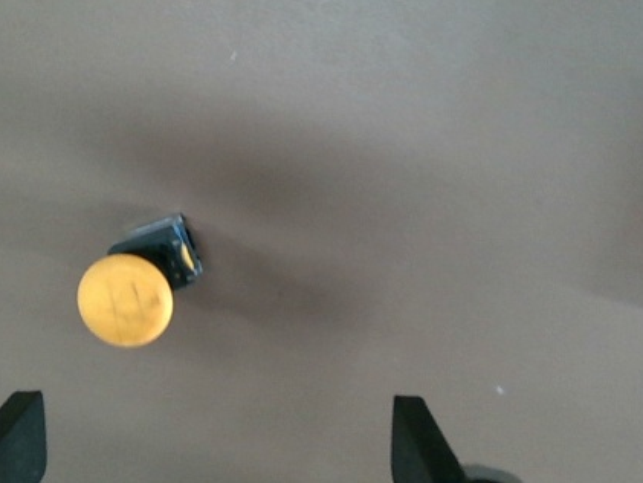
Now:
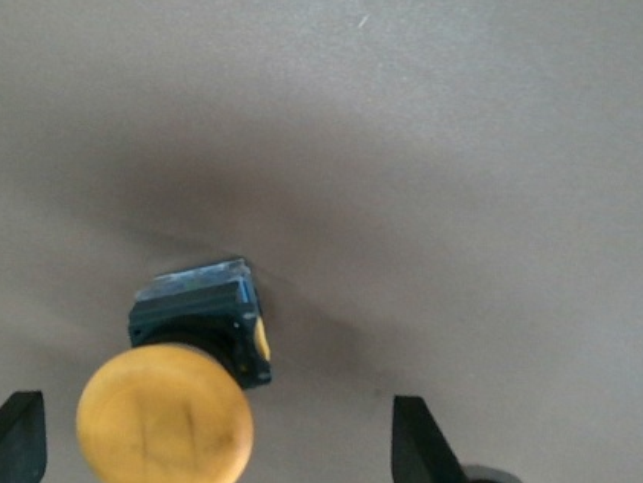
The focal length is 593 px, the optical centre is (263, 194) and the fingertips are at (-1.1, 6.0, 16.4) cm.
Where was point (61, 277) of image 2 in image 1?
[68, 240]
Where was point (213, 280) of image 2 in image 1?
[159, 227]
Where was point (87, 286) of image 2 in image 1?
[85, 244]
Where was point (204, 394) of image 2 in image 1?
[141, 276]
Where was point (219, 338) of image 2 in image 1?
[159, 257]
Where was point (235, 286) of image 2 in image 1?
[171, 227]
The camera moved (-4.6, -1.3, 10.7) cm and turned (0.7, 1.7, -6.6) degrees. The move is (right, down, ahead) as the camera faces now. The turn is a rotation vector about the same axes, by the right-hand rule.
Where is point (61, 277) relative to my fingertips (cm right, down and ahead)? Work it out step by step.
Same point in image 1: (68, 240)
Lens distortion: small
Without the rotation = (68, 240) rotated by (-0.7, -1.7, 6.6) degrees = (44, 224)
Disparity in y = 224 - 277 = -53 px
Pixels from centre = 224 - 194 = 30 px
Depth = (focal length * move down - pixels from centre * move ahead) / disparity = (593 * (-1.3) - 30 * 10.7) / (-53) = (-770.9 - 321) / (-53) = -1091.9 / (-53) = 20.6 cm
Right of the camera = (x - centre x) * depth / focal length = (61 - 263) * 20.6 / 593 = -7.0 cm
Down from the camera = (y - centre y) * depth / focal length = (277 - 194) * 20.6 / 593 = 2.9 cm
From the fingertips = (right, down, depth) - fingertips = (-7.0, 2.9, 20.6) - (-1.1, 6.0, 16.4) = (-5.9, -3.1, 4.2) cm
If I closed now, would that point be between the fingertips? no
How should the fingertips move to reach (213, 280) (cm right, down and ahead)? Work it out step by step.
Same point in image 1: (159, 227)
Lens distortion: small
Without the rotation = (159, 227) rotated by (-0.7, -1.7, 6.6) degrees = (137, 221)
Disparity in x = 137 - 213 = -76 px
Pixels from centre = 137 - 263 = -126 px
Depth = (focal length * move right - pixels from centre * move ahead) / disparity = (593 * (-4.6) - (-126) * 10.7) / (-76) = (-2727.8 - (-1348.2)) / (-76) = -1379.6 / (-76) = 18.2 cm
Right of the camera = (x - centre x) * depth / focal length = (213 - 263) * 18.2 / 593 = -1.5 cm
Down from the camera = (y - centre y) * depth / focal length = (280 - 194) * 18.2 / 593 = 2.6 cm
From the fingertips = (right, down, depth) - fingertips = (-1.5, 2.6, 18.2) - (-1.1, 6.0, 16.4) = (-0.4, -3.4, 1.8) cm
If I closed now, would that point be between the fingertips? no
